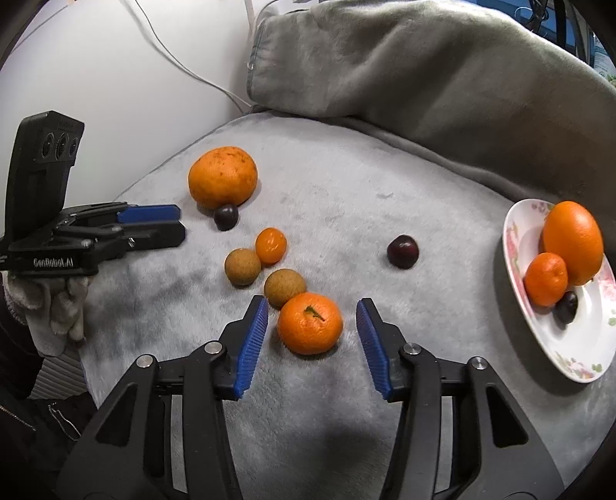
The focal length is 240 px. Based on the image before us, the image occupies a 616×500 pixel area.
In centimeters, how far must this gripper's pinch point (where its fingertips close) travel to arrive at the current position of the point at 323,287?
3.1

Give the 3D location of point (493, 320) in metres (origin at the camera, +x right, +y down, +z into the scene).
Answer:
(0.126, 0.053, 0.121)

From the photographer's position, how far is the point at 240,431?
0.098 meters

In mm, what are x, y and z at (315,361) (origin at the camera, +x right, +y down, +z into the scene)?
(3, 69, 125)

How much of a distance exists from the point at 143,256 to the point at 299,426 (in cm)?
20.2

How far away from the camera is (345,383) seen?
114 millimetres

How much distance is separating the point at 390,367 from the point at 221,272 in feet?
0.472

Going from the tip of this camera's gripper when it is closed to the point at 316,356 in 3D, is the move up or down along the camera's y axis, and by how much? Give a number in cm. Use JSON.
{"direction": "down", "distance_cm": 3.0}

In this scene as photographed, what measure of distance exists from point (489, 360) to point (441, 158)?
0.225m

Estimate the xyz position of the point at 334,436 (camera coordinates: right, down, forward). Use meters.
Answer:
(0.013, 0.102, 0.094)

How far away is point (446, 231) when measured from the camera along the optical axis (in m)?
0.174

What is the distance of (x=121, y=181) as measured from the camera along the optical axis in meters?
0.286

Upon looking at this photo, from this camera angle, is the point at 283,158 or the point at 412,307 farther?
the point at 283,158

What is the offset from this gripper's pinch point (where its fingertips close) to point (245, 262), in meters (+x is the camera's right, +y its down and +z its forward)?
(-0.044, -0.023, 0.025)

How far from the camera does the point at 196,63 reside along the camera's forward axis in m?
0.280

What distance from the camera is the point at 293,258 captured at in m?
0.177

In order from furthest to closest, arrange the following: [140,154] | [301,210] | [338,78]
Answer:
[140,154]
[338,78]
[301,210]

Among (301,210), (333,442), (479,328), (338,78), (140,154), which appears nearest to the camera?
(333,442)

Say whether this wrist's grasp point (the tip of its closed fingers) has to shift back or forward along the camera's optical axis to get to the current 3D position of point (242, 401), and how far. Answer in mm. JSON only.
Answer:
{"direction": "back", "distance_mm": 19}

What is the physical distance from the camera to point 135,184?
300mm

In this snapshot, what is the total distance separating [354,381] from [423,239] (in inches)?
4.69

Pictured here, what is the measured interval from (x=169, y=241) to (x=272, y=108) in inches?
12.75

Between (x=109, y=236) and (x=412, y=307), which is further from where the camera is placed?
(x=412, y=307)

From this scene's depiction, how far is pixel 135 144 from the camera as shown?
10.96 inches

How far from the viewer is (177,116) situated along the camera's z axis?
313 millimetres

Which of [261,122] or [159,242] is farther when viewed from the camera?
[261,122]

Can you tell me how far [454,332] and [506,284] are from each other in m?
0.065
